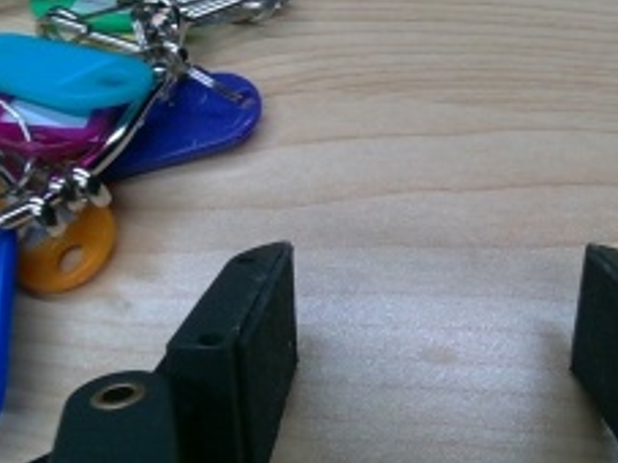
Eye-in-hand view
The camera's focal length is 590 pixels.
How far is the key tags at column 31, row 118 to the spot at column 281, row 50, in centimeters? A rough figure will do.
6 cm.
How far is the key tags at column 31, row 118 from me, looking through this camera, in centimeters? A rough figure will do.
12 cm.
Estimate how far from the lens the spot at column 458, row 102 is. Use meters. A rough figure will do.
0.14 m.
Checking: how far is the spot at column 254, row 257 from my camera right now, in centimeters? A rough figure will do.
9 cm.
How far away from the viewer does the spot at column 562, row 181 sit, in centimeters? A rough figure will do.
12 cm.
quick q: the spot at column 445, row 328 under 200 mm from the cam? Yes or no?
Yes.
